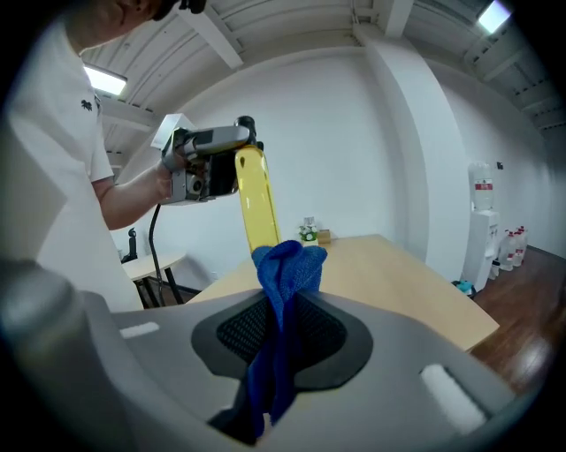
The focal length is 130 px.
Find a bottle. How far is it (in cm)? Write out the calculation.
Location: (256, 199)
Edges: (241, 200), (271, 194)
Span in pixels = sqrt((271 - 241)^2 + (200 - 194)^2) = 31 px
True span ≈ 3.7 cm
Depth = focal length * true span / span in pixels = 130 * 3.7 / 31 = 15.5 cm
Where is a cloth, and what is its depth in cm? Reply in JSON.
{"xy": [284, 282], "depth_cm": 9.8}
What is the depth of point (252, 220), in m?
0.15
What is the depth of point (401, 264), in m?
0.46
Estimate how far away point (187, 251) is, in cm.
153.0
